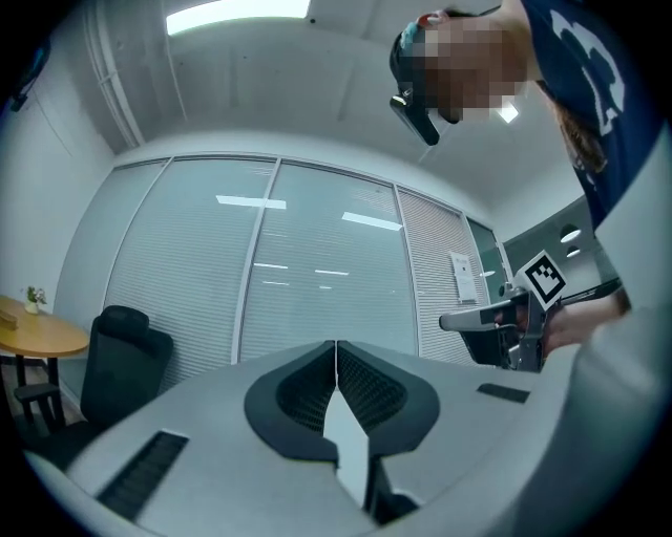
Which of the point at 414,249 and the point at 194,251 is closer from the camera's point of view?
the point at 194,251

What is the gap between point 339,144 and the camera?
1.467 meters

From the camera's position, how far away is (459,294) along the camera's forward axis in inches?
47.03

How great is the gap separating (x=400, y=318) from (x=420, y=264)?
18.82 inches

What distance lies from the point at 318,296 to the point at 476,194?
3.289m

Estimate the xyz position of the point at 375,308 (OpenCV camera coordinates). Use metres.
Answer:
(0.246, 0.264, 0.951)

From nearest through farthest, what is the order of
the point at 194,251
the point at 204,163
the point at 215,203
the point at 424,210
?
the point at 194,251 < the point at 215,203 < the point at 204,163 < the point at 424,210

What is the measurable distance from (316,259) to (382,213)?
71.1cm

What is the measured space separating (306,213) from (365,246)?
0.477 m

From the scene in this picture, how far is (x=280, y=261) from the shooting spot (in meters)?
0.898

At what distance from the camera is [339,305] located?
901mm

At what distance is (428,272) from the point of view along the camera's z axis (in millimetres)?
1177

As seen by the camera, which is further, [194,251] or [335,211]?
[335,211]

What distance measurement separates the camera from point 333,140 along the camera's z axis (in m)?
1.471

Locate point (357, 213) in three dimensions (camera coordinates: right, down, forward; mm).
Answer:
(168, -411, 1178)

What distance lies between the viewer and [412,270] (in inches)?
44.26

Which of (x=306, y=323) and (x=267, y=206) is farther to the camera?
(x=267, y=206)

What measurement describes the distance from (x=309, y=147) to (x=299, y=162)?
29.6cm

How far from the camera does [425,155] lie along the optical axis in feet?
6.244

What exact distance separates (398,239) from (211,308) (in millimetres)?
1339

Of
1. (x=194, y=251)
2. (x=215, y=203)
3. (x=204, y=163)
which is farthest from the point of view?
(x=204, y=163)

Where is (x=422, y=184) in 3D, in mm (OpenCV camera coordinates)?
(1033, -986, 1623)

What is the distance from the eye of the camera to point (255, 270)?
843 mm
